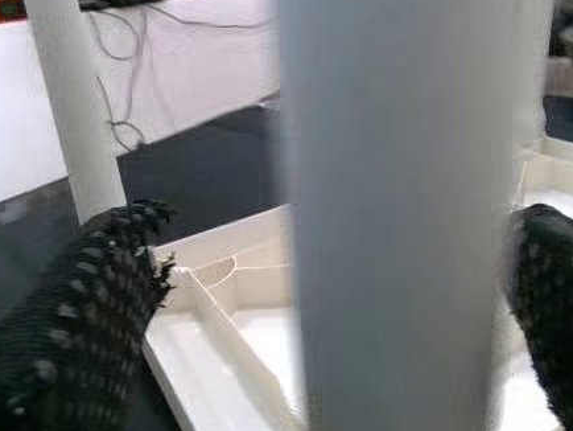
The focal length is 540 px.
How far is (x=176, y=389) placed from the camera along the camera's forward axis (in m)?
0.278

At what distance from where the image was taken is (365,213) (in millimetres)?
68

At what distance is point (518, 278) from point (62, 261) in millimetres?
69

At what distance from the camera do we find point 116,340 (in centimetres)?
7.5

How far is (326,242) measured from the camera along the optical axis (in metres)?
0.072

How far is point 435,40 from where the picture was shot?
5.9 centimetres

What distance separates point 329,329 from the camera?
75 millimetres

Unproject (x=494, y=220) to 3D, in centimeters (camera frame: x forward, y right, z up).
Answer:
(7.2, 2.8, -0.1)

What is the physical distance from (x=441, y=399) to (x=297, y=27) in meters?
0.055

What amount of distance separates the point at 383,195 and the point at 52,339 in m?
0.043

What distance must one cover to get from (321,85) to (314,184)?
1.3 centimetres

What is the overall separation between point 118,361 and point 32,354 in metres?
0.015

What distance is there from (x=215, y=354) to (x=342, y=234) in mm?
244

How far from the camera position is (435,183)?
65mm

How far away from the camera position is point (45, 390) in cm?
6.0

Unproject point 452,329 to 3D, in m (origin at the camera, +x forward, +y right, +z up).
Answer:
(0.074, 0.023, -0.016)

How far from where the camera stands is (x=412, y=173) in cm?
6.5

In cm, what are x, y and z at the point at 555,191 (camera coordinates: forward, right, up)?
(43.1, 21.6, 2.0)
